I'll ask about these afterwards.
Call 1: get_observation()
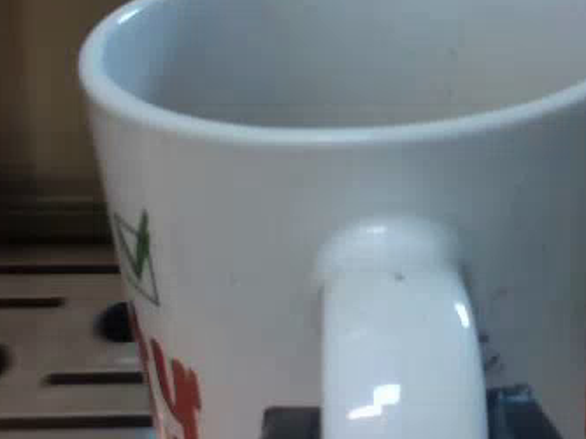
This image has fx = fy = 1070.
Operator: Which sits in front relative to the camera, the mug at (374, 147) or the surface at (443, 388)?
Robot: The closer one is the surface at (443, 388).
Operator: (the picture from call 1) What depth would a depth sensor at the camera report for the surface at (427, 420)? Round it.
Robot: Close to 4 in.
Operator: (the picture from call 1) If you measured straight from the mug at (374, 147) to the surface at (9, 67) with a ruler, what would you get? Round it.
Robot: It comes to 9 in.
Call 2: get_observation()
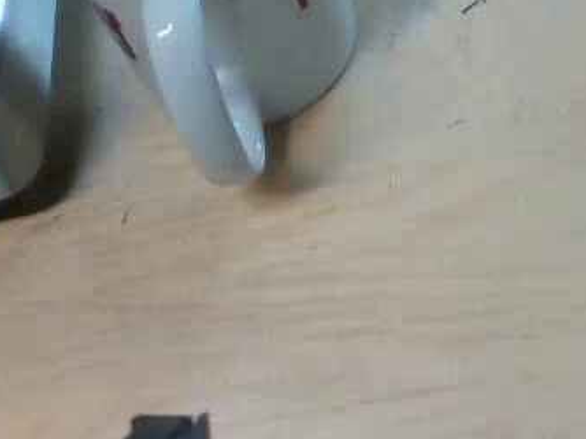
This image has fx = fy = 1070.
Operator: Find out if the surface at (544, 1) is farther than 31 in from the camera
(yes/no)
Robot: No
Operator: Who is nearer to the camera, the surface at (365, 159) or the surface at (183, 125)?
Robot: The surface at (183, 125).
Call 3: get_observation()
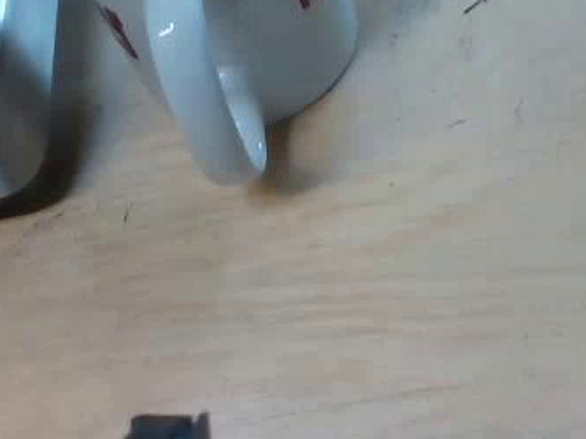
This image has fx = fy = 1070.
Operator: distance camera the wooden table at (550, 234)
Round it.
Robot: Depth: 13 in.
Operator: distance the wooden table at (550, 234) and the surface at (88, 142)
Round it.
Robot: About 7 in, straight-line.
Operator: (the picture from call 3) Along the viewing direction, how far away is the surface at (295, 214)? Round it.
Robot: 14 in or so.
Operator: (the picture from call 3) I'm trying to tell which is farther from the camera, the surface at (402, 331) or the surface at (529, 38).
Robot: Probably the surface at (529, 38).
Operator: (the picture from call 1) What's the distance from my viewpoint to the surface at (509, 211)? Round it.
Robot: 5 in, roughly.
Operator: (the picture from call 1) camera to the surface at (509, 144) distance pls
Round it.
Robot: The depth is 5 in.
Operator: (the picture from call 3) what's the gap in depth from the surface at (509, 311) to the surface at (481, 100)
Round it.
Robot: That's about 2 in.
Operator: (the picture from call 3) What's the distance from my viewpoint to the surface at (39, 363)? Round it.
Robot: The depth is 13 in.
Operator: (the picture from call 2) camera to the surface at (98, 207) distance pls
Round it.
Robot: Somewhere near 15 in.
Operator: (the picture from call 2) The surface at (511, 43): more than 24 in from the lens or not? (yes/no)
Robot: No
